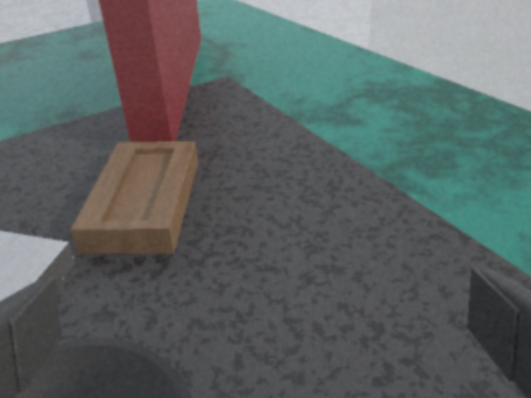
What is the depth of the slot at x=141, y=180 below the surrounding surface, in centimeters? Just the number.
0.4
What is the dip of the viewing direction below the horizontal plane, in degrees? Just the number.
37
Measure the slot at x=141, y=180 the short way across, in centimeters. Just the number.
2.2
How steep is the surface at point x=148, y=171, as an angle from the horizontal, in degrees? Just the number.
0
